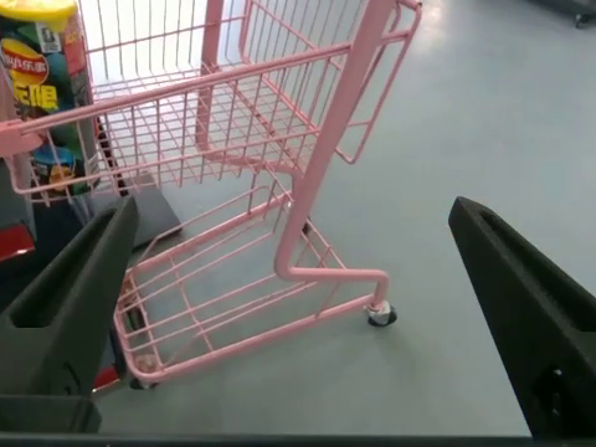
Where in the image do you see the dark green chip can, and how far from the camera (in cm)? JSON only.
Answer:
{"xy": [39, 86], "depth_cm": 35.2}

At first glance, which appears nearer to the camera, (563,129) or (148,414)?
(148,414)

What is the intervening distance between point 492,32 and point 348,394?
2078 mm

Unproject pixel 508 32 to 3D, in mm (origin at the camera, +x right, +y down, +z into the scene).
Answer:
(1092, -997, 2235)

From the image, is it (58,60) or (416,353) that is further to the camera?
(416,353)

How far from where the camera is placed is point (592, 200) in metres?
1.457

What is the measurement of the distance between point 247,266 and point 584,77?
6.093 feet

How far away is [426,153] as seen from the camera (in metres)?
1.542

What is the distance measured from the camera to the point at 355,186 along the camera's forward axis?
55.06 inches

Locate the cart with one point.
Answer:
(236, 137)

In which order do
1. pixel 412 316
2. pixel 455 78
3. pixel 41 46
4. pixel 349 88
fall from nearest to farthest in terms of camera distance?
1. pixel 41 46
2. pixel 349 88
3. pixel 412 316
4. pixel 455 78

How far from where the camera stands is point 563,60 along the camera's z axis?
208.3 cm

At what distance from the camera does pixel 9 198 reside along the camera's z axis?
1.871 feet

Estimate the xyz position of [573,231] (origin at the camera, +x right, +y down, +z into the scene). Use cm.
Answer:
(85.7, 2.6, 136.0)

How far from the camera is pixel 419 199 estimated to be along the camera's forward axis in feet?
4.565

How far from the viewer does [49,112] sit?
372 millimetres

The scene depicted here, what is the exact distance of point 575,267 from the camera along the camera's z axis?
1.266 meters

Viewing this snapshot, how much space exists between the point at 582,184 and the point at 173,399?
150.6cm

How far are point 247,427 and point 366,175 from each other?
89.5 cm
